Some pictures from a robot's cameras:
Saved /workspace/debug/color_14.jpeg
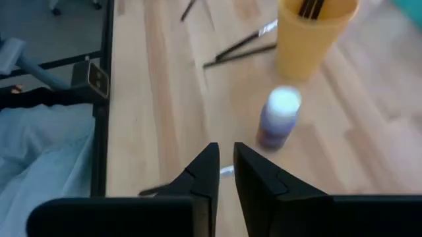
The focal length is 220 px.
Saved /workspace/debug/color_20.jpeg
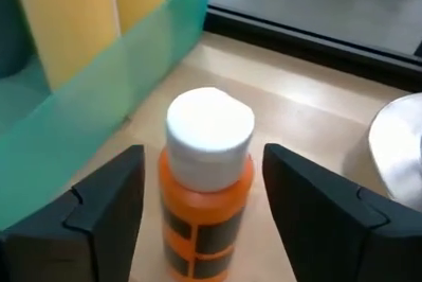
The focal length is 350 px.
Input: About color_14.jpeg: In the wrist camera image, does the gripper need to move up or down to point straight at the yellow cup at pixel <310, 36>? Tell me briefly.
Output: Shift up, then it points at the yellow cup at pixel <310, 36>.
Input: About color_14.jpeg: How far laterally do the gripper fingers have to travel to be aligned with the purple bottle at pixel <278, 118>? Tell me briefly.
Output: That's 1.9 in right.
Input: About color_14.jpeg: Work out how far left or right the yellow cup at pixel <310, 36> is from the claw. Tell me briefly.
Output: Looks like 3.9 in right.
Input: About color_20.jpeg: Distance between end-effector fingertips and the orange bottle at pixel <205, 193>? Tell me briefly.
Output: 0.4 in.
